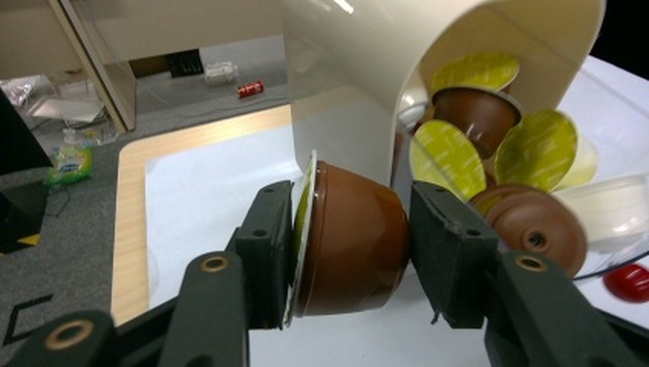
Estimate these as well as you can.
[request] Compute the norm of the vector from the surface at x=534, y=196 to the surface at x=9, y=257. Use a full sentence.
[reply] The surface at x=534, y=196 and the surface at x=9, y=257 sit about 146.1 centimeters from each other.
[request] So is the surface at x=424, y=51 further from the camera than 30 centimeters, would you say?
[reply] No.
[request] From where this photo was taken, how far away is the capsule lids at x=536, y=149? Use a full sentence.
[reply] The capsule lids at x=536, y=149 has a depth from the camera of 18.6 centimeters.
